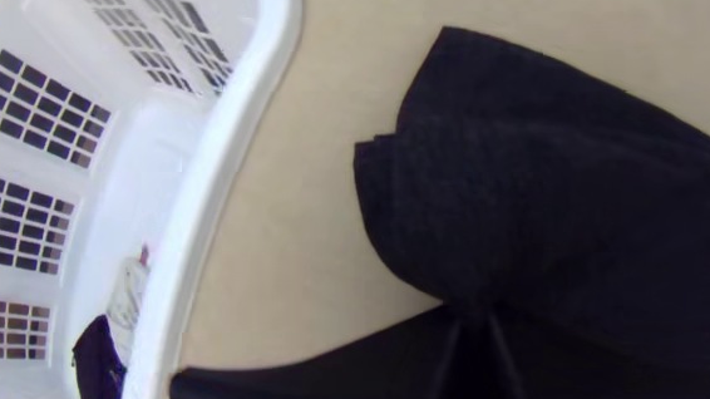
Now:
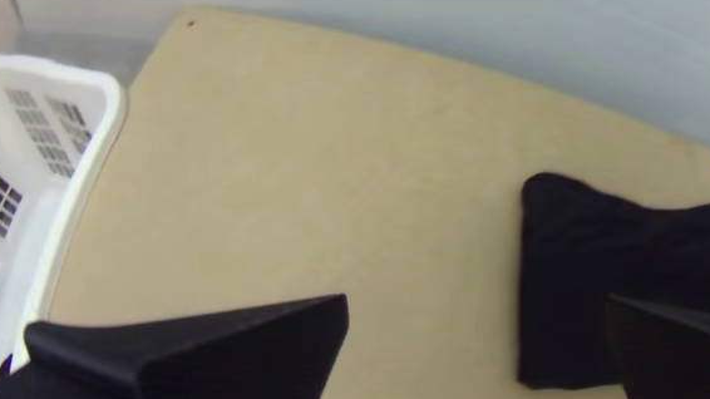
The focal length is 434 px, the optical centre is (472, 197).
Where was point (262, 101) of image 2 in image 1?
[592, 33]
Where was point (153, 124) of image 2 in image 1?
[367, 50]
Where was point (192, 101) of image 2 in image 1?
[449, 10]
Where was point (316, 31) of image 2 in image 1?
out of view
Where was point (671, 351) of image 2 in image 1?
on the gripper
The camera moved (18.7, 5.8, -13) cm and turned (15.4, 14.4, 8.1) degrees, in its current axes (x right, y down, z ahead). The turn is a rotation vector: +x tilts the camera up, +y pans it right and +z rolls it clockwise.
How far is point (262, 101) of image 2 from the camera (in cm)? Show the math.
Match in image 1: (592, 33)
Lens distortion: too large to triangulate
Estimated depth ≈ 35.0 cm
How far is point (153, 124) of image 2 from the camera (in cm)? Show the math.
Match in image 1: (367, 50)
Lens distortion: too large to triangulate
Estimated depth ≈ 30.9 cm
